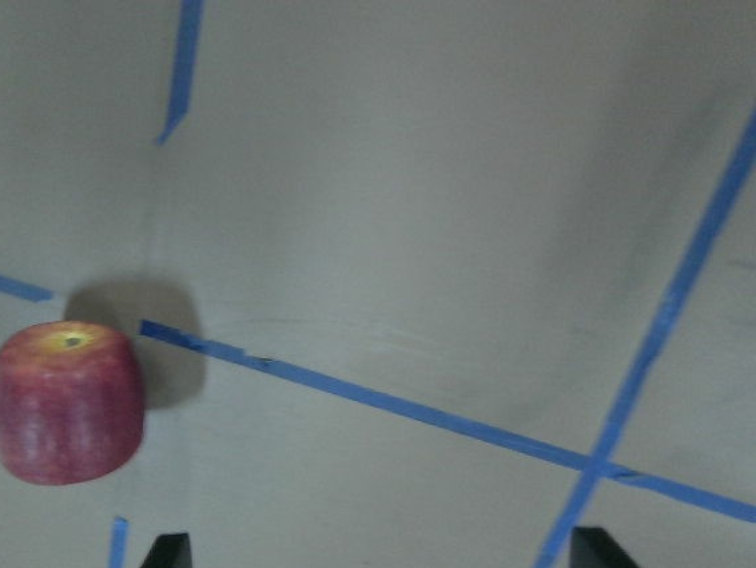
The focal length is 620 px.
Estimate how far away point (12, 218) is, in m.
0.33
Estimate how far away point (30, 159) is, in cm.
31.1
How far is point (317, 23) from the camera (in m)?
0.26
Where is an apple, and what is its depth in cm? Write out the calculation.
Location: (66, 388)
Opposite edges: (64, 321), (64, 484)
Size in the image = 484 - 321 = 163 px
Real size ≈ 8.1 cm
Depth = focal length * real size / size in the image = 620 * 8.1 / 163 = 30.8 cm
